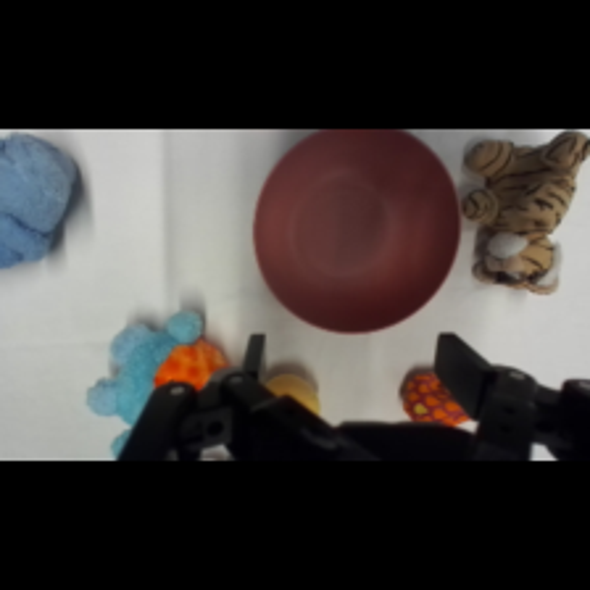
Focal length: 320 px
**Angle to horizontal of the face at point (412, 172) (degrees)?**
58

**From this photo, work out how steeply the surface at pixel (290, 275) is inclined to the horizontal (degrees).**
60

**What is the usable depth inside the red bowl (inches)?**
2.2

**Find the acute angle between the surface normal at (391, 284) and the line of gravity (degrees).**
60

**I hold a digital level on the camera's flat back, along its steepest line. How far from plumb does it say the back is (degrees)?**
77

